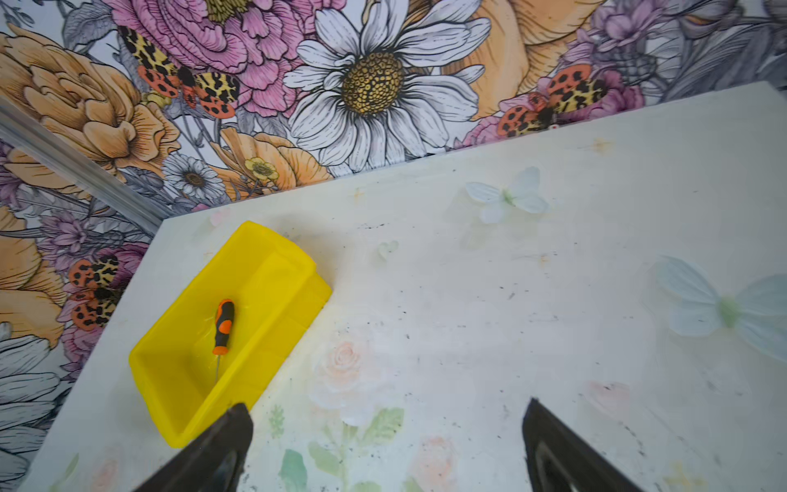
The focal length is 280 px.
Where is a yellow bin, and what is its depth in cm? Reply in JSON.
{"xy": [273, 263], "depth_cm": 47.9}
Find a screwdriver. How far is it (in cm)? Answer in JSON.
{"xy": [222, 326], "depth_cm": 41.8}
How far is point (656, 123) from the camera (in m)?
0.379
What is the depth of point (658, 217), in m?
0.321
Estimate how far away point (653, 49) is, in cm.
36.0
